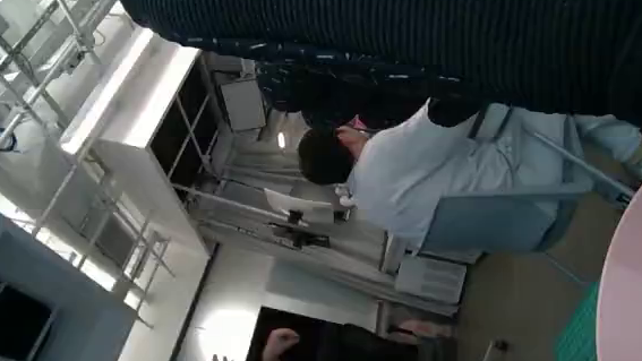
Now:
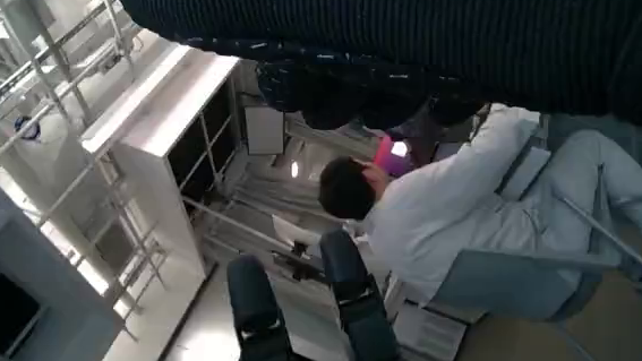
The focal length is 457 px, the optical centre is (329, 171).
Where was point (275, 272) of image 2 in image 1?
[276, 243]
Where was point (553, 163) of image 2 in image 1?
hidden
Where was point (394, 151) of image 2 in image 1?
hidden
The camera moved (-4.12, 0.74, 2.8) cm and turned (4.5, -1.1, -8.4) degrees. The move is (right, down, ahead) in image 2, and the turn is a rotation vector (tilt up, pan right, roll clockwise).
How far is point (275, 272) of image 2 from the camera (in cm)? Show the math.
In image 1: (276, 243)
Lens distortion: small
Without the rotation = (276, 243) rotated by (-4.5, 1.1, 8.4) degrees = (271, 272)
Parallax in x = 271 - 275 = -4 px, too small to triangulate
Estimated depth ≈ 448.6 cm
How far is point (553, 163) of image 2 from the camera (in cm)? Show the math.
In image 1: hidden, so can't triangulate
Estimated depth ≈ 144.6 cm
